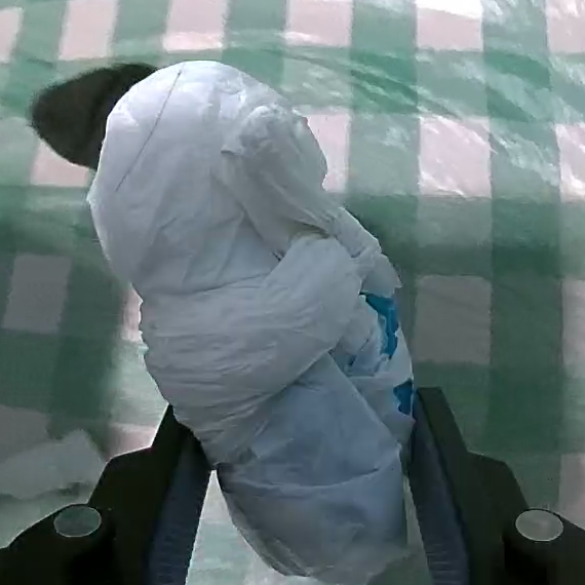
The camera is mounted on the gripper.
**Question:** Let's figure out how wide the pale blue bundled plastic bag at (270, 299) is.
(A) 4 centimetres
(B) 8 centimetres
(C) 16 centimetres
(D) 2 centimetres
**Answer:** (A)

